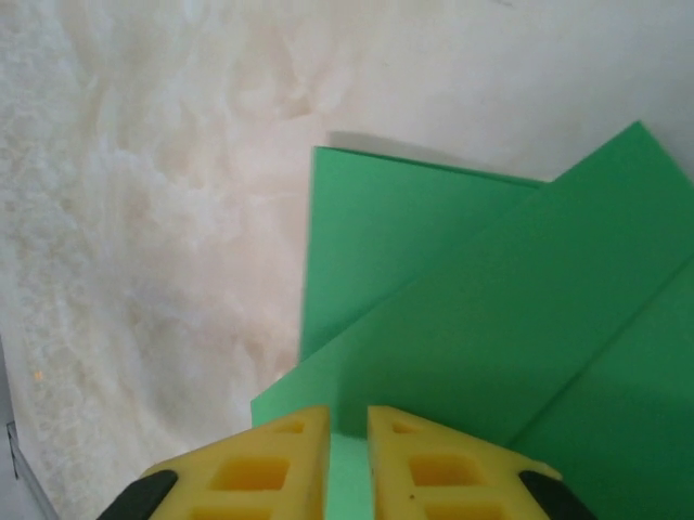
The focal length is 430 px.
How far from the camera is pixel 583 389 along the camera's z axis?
7.0 cm

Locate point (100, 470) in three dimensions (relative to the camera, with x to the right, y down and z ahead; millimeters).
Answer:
(-166, 138, 283)

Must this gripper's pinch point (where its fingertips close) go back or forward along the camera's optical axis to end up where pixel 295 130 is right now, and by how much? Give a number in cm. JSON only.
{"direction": "forward", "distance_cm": 1.8}

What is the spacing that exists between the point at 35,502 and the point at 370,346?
58.4 centimetres

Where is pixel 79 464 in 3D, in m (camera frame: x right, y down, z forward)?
(-0.202, 0.151, 0.319)

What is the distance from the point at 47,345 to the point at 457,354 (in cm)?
35.5

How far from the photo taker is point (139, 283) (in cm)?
19.1

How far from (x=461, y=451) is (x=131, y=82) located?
174mm

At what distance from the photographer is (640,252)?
0.063 metres

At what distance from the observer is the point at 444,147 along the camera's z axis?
3.37 inches

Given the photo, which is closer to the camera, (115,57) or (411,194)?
(411,194)

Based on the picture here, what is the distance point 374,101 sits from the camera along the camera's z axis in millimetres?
94

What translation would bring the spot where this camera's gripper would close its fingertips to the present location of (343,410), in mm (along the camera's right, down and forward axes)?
(-2, -2, 6)

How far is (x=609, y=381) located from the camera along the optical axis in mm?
68

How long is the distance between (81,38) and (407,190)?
0.188 m

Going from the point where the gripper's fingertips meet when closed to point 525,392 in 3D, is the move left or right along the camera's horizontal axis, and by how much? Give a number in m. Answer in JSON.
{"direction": "right", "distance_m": 0.031}

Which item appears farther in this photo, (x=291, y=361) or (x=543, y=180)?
(x=291, y=361)

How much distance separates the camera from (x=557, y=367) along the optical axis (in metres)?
0.071

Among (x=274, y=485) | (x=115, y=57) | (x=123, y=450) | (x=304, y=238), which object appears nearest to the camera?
(x=274, y=485)

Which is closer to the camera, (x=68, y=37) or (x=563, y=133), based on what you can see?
(x=563, y=133)

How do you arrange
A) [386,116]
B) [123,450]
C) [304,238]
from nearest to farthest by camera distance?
[386,116] → [304,238] → [123,450]

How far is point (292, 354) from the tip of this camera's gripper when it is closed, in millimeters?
38

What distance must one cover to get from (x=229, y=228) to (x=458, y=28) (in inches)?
3.49

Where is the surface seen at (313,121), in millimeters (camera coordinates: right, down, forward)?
(-8, -36, 106)

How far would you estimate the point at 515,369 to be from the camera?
7.5 cm

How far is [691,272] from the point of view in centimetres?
6.1

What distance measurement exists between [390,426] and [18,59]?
1.031 feet
